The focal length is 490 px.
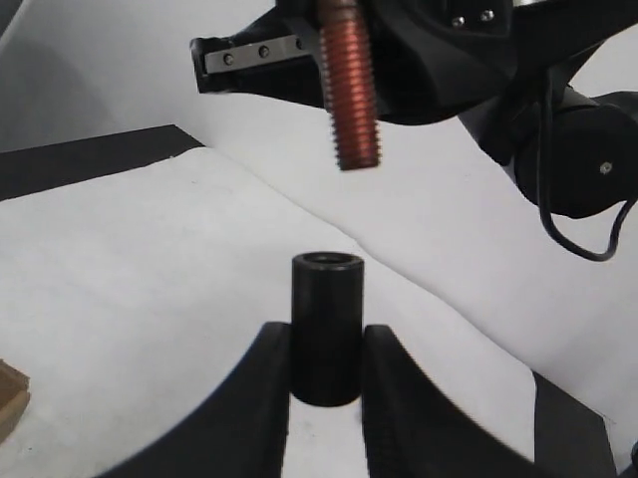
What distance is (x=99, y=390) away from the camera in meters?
0.365

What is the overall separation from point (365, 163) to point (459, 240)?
24.94 inches

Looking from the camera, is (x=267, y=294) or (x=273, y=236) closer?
(x=267, y=294)

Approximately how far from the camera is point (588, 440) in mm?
618

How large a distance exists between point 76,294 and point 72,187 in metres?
0.166

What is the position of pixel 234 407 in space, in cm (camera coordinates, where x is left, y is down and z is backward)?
(1.4, 3.0, -7.9)

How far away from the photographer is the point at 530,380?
674 mm

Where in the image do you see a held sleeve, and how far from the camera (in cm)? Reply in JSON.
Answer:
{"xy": [326, 289], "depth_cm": 10.7}

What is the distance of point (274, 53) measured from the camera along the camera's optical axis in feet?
0.571

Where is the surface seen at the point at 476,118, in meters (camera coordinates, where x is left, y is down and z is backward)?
(-0.083, -0.053, -0.264)

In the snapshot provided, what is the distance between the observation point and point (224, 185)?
71.6 centimetres

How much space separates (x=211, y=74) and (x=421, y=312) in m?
0.563

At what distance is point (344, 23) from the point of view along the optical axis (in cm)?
9.1

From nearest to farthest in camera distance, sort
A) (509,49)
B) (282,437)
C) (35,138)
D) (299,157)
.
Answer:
(282,437)
(509,49)
(299,157)
(35,138)

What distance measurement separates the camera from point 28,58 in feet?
2.746

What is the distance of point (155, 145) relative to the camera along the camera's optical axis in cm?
71.4

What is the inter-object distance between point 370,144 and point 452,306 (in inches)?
26.78
